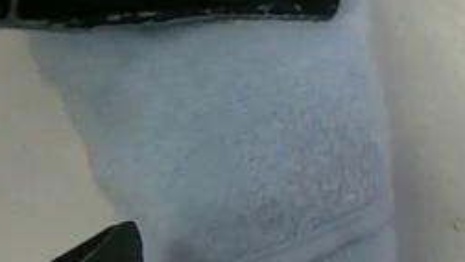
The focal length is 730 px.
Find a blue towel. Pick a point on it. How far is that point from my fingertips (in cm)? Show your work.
Where the fingertips would meet: pixel (314, 243), depth ≈ 14.9 cm
Blue towel: pixel (235, 135), depth ≈ 16.9 cm
Ahead = object depth - fingertip depth = 16.9 - 14.9 = 2.0 cm
Right of the fingertips ≈ -1.9 cm
Down from the fingertips ≈ -2.3 cm
Distance = sqrt(ahead^2 + right^2 + down^2) = sqrt(2.0^2 + (-1.9)^2 + (-2.3)^2) = 3.6 cm
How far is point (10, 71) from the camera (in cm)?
23.8
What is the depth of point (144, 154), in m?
0.170
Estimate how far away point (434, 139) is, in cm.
22.0
